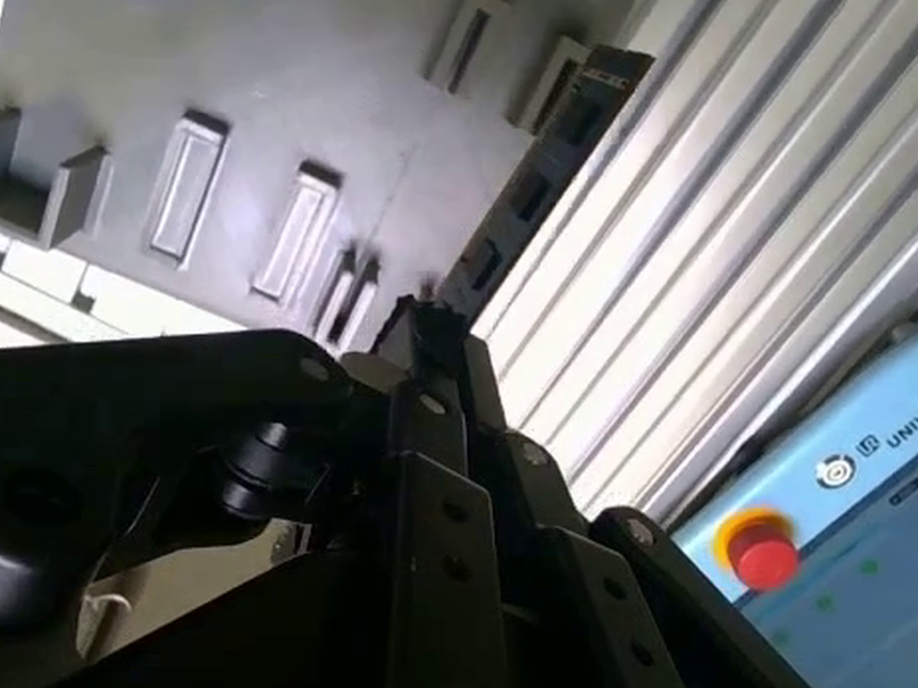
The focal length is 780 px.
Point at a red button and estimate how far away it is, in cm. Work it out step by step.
Position in the image: (762, 554)
Edge pixels: (744, 529), (781, 583)
Size in pixels = sqrt((781 - 744)**2 + (583 - 529)**2) = 65 px
True size ~ 2.9 cm
Depth = focal length * true size / size in pixels = 780 * 2.9 / 65 = 34.8 cm
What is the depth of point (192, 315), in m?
0.340
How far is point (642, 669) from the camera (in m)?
0.079
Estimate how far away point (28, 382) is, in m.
0.081
